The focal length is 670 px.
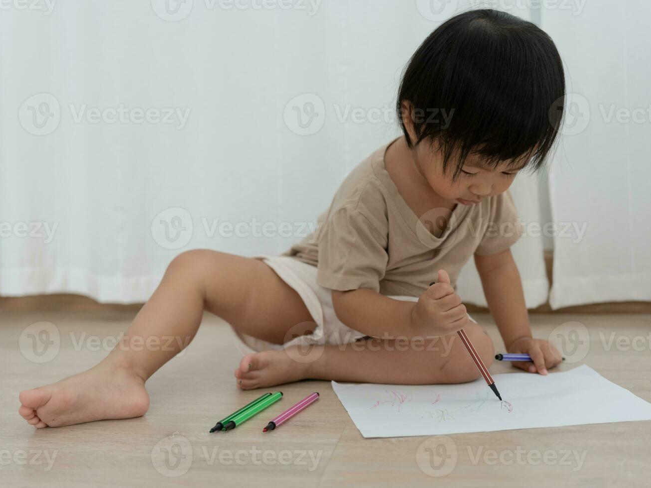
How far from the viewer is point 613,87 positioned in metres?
1.17

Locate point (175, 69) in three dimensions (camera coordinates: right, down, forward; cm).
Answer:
(-29, -33, 128)

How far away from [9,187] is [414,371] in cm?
93

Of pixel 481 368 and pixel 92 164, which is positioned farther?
pixel 92 164

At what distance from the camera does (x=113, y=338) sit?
121 centimetres

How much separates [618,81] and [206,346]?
86cm

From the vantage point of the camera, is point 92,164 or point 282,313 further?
point 92,164

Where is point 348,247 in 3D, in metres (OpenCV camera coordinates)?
(0.03, 0.00, 0.87)

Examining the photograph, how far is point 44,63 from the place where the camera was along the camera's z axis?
1.33 meters

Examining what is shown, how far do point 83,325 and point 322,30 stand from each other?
2.39 ft

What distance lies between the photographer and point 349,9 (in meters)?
1.21

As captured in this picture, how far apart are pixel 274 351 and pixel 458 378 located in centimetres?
25

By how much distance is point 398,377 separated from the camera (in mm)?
886

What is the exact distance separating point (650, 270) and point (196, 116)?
0.89 m

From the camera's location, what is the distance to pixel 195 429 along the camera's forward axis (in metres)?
0.75

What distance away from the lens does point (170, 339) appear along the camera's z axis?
2.82 feet

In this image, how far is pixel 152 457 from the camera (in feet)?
2.22

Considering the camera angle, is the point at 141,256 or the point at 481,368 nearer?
the point at 481,368

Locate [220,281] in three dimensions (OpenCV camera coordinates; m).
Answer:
(-0.14, 0.05, 0.91)

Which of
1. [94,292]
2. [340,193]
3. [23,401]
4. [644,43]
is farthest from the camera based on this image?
[94,292]

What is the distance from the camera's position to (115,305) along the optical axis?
1420 millimetres

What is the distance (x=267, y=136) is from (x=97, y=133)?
1.11 feet

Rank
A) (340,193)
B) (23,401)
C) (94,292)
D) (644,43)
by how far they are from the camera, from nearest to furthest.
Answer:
(23,401) < (340,193) < (644,43) < (94,292)
